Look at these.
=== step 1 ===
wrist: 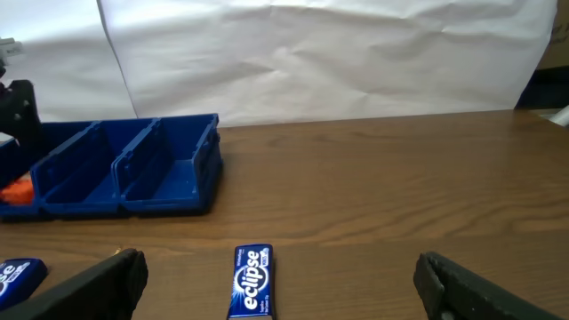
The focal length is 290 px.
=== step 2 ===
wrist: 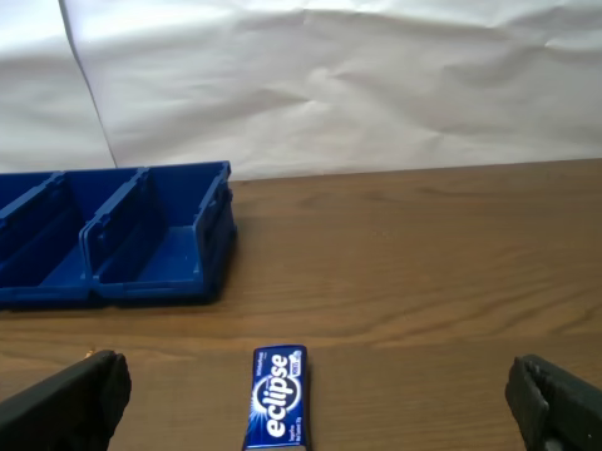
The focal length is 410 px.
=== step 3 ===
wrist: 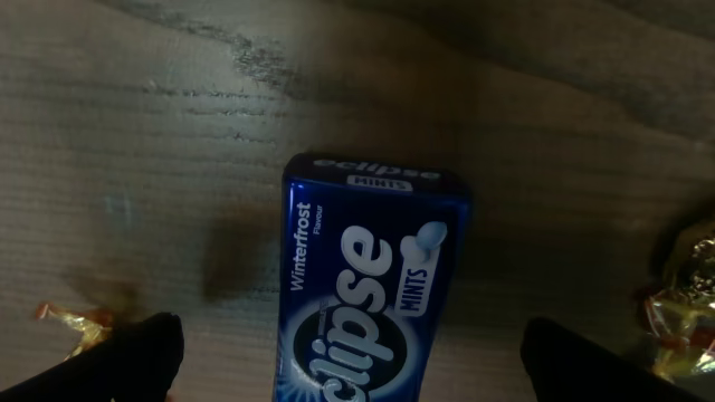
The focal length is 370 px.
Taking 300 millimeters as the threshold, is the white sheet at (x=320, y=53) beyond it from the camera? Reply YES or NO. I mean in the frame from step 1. YES
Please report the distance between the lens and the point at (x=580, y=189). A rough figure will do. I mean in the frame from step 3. 95 millimeters
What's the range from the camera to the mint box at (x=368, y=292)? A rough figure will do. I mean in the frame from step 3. 79 millimeters
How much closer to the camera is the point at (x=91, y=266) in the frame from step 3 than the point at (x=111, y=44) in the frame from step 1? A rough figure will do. 418 millimeters
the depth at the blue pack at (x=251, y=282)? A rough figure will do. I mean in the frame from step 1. 257 millimeters
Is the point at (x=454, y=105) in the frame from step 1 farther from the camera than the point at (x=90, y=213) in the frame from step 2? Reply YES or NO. YES
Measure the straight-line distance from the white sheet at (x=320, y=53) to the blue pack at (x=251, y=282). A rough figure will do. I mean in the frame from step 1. 438 millimeters
